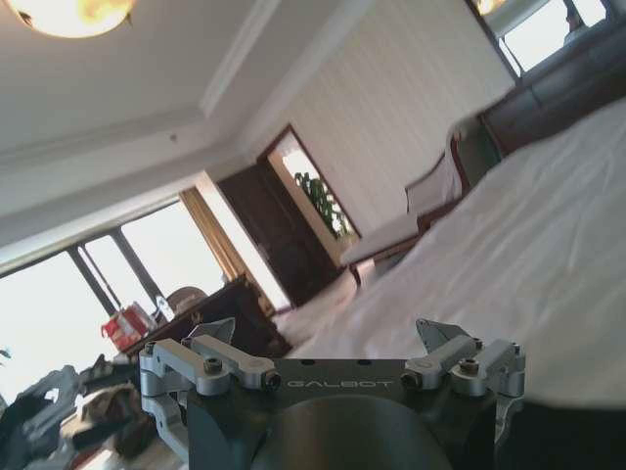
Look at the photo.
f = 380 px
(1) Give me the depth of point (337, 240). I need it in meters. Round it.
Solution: about 5.58 meters
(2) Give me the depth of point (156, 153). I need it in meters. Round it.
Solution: about 4.25 meters
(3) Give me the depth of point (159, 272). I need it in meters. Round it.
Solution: about 4.79 meters
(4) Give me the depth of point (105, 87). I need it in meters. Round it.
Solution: about 2.91 meters
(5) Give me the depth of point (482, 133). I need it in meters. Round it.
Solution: about 2.99 meters
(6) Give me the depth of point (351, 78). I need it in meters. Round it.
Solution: about 3.99 meters
